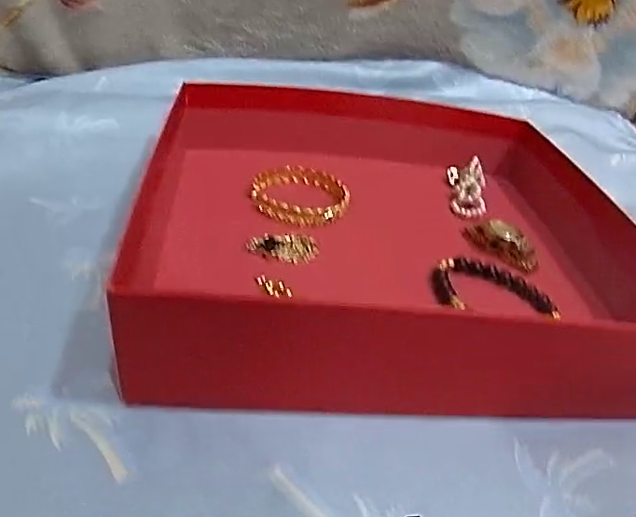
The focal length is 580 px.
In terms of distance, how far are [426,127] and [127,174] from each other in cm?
20.1

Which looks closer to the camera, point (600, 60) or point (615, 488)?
point (615, 488)

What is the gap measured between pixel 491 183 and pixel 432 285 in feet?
0.51

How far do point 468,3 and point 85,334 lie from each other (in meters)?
0.43

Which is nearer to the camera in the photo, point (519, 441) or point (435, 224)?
point (519, 441)

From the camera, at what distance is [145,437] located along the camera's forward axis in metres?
0.17

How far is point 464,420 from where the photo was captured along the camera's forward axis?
0.20 m

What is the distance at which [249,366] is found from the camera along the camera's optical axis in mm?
179

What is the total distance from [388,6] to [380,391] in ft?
1.29

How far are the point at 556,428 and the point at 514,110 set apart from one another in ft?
1.04

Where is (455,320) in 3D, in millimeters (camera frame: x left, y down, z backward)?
(-43, 18, -175)

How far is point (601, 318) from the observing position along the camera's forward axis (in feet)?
0.91

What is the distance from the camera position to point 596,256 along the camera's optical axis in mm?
300

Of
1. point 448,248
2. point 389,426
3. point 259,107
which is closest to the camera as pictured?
point 389,426

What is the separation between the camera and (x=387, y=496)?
16.7 centimetres

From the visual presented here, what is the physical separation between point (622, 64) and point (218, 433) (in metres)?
0.54

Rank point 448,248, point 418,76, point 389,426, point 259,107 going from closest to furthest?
point 389,426, point 448,248, point 259,107, point 418,76

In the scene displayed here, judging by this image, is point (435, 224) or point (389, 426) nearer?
point (389, 426)

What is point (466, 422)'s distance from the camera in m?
0.20

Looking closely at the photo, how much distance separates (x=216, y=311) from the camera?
166 millimetres

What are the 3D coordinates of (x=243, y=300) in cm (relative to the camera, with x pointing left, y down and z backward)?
(2.1, 1.2, -16.5)

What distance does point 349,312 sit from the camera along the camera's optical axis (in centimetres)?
17.0

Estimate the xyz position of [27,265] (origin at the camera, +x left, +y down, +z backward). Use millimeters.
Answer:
(139, -1, -252)
